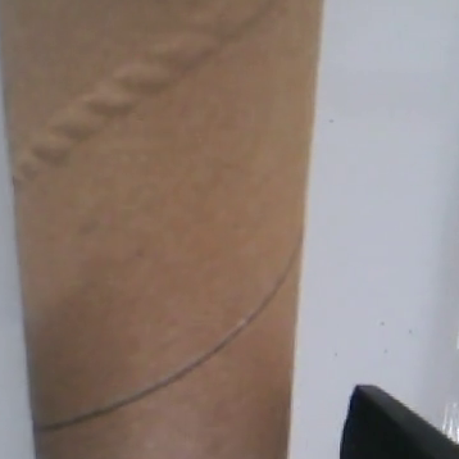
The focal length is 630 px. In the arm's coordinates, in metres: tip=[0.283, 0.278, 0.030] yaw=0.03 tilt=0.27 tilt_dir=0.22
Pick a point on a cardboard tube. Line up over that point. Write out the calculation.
Cardboard tube: pixel (160, 94)
Where the gripper would land: (158, 429)
Offset right in the picture ≈ -0.007 m
Offset up in the picture ≈ 0.063 m
Picture right, in the arm's axes = (cos(yaw), sin(yaw)) = (cos(0.03), sin(0.03)) = (1.000, 0.030)
Picture up, in the arm's axes = (-sin(yaw), cos(yaw)) = (-0.030, 1.000)
Move = offset right · picture right + offset up · picture up = -0.007 · (1.000, 0.030) + 0.063 · (-0.030, 1.000) = (-0.009, 0.063) m
New position = tip + move = (0.283, 0.278) + (-0.009, 0.063) = (0.274, 0.341) m
Distance to move = √((-0.009)² + 0.063²) = 0.064 m
Lined up already (within 0.02 m)? 0.064 ≥ 0.02, so no
